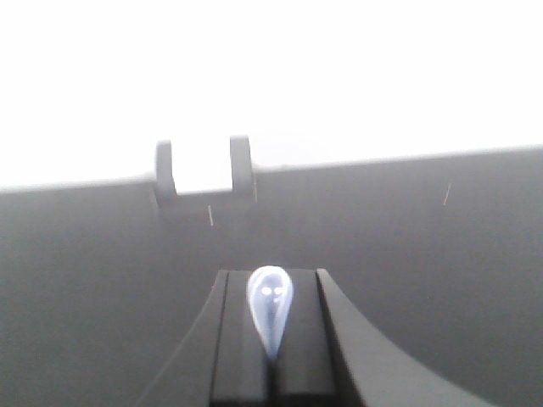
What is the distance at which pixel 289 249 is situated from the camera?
550 millimetres

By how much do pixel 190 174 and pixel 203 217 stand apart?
0.074m

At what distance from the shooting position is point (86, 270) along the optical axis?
1.768 feet

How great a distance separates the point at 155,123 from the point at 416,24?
412 mm

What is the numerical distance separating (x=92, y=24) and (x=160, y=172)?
0.226m

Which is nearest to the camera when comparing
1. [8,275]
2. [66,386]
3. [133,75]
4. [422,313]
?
[66,386]

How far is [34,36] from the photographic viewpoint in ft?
1.894

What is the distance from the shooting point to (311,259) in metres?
0.532

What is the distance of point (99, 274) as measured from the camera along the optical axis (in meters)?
0.533

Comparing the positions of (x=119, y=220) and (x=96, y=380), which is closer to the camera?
(x=96, y=380)

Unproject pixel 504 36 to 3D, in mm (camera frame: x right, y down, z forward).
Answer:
(340, -227, 617)

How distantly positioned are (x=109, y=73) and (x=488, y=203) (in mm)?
581

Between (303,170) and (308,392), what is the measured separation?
64.2cm

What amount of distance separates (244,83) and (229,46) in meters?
0.058

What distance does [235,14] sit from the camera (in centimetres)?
57.9

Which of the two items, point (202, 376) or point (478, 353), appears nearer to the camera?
point (202, 376)

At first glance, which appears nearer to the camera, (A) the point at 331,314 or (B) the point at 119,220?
(A) the point at 331,314

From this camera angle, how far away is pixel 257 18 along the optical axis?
58.2cm

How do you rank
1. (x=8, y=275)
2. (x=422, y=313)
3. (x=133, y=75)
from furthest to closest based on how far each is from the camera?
1. (x=133, y=75)
2. (x=8, y=275)
3. (x=422, y=313)

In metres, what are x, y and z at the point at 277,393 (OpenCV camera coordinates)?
(0.001, 0.039, 0.081)

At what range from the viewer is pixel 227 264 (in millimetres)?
533

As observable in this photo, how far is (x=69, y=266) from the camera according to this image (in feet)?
1.800

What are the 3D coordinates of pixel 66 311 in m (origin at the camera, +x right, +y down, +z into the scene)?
(-0.234, 0.139, 0.483)
